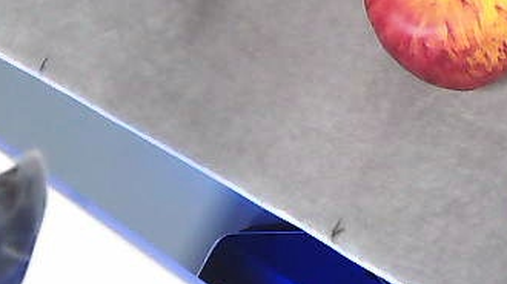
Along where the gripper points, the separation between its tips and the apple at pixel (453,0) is 14.4 cm.
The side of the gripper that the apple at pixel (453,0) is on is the right.
